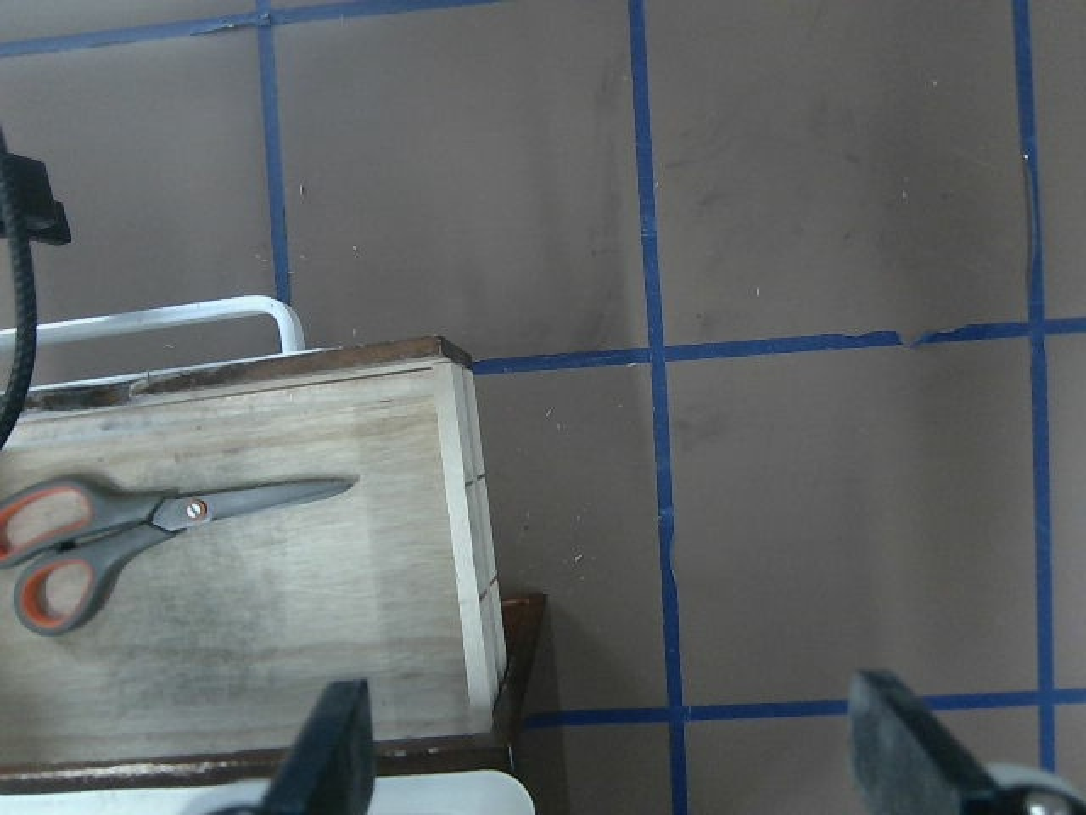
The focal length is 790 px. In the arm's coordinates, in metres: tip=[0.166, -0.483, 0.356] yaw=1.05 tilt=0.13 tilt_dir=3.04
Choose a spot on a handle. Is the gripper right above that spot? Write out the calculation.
Handle: at (58, 510)
Where the gripper would land: (600, 505)
Error right in the picture ~ -0.284 m
Error up in the picture ~ 0.016 m
Picture right, in the arm's axes = (cos(yaw), sin(yaw)) = (cos(1.05), sin(1.05)) = (0.498, 0.867)
Picture up, in the arm's axes = (-sin(yaw), cos(yaw)) = (-0.867, 0.498)
Move = error right * picture right + error up * picture up = -0.284 * (0.498, 0.867) + 0.016 * (-0.867, 0.498) = (-0.155, -0.238) m
Goal = tip + move = (0.166, -0.483) + (-0.155, -0.238) = (0.011, -0.721) m
Distance to move = sqrt((-0.155)**2 + (-0.238)**2) = 0.284 m
Lined up (within 0.02 m)? 0.284 >= 0.02, so no
